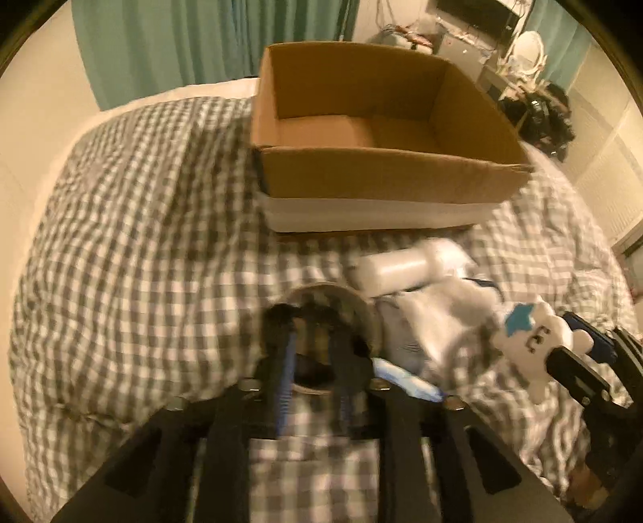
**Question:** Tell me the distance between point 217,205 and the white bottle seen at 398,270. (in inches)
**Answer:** 7.1 inches

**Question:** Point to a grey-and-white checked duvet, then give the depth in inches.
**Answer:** 140,262, 7.8 inches

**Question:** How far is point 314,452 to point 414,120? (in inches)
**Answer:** 15.3 inches

